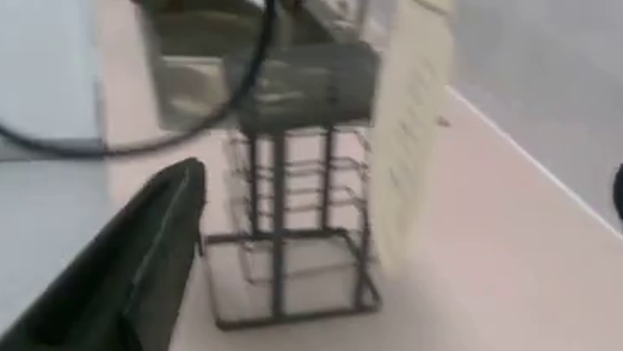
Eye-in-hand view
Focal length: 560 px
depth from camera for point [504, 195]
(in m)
Roughly 0.786 m.
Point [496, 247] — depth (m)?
Roughly 0.669 m.
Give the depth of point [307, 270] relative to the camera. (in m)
Roughly 0.566 m.
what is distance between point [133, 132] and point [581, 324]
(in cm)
Roughly 58.1 cm.
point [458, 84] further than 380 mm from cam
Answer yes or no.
Yes.
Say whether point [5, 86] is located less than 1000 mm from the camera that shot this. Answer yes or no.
No.
